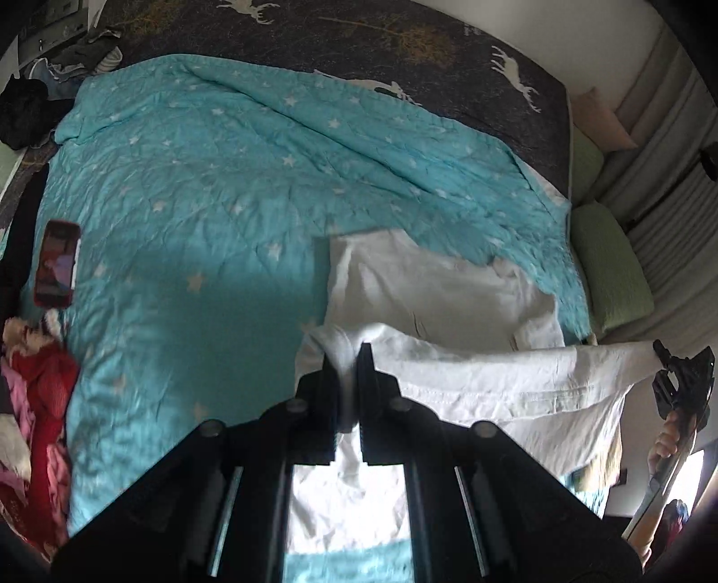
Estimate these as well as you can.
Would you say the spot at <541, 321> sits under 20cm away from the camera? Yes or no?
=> no
